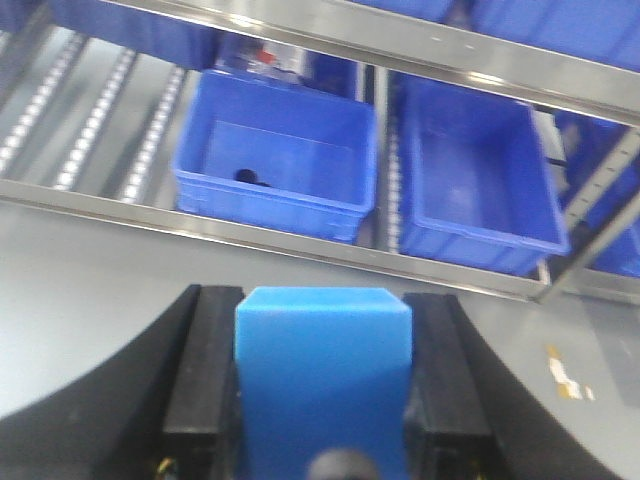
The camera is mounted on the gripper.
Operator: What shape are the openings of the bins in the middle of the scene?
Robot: Roughly rectangular.
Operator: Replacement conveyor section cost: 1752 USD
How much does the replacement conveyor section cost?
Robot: 1752 USD.
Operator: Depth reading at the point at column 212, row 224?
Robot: 45.8 inches
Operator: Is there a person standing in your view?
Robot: No, there isn't.
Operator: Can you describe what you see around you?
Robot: I'm looking down at a smooth grey surface, with my dark gripper and a bright blue part at the bottom of the view. Beyond it are open blue plastic bins set in a metal frame, with metal roller strips to the left. One of the bins has a small dark object in it.
